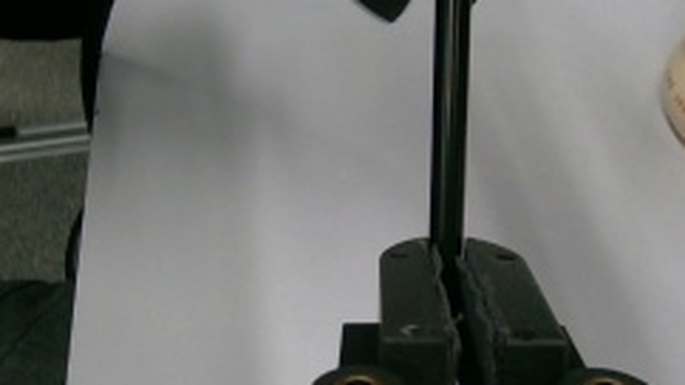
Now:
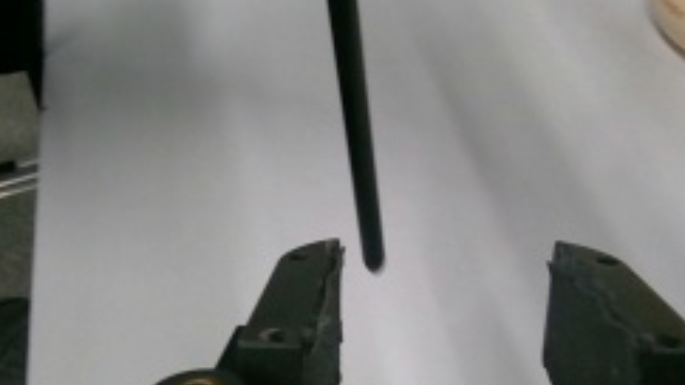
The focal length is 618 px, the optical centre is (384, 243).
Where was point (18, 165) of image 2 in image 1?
[18, 132]
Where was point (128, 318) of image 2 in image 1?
[165, 323]
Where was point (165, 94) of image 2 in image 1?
[212, 114]
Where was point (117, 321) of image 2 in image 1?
[154, 324]
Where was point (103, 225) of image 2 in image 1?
[146, 231]
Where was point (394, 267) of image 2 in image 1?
hidden
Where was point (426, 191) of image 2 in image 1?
hidden
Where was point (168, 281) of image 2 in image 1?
[204, 293]
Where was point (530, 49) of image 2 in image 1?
[552, 121]
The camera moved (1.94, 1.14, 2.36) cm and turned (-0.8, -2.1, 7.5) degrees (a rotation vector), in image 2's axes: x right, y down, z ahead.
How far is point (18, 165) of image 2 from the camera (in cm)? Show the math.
In image 1: (18, 132)
Lens distortion: small
Corrected for the turn = (18, 132) rotated by (0.8, 2.1, -7.5) degrees = (36, 172)
Parallax in x = 36 - 18 = 18 px
Pixels from centre = 36 - 384 = -348 px
Depth = (focal length × move right - pixels from centre × move ahead) / parallax = (618 × 1.94 - (-348) × 2.36) / 18 = (1198.92 - (-821.28)) / 18 = 2020.2 / 18 = 112.2 cm
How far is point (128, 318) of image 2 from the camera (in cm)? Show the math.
In image 1: (165, 323)
Lens distortion: small
Corrected for the turn = (165, 323) rotated by (0.8, 2.1, -7.5) degrees = (202, 339)
Parallax in x = 202 - 128 = 74 px
Pixels from centre = 202 - 384 = -182 px
Depth = (focal length × move right - pixels from centre × move ahead) / parallax = (618 × 1.94 - (-182) × 2.36) / 74 = (1198.92 - (-429.52)) / 74 = 1628.44 / 74 = 22.0 cm
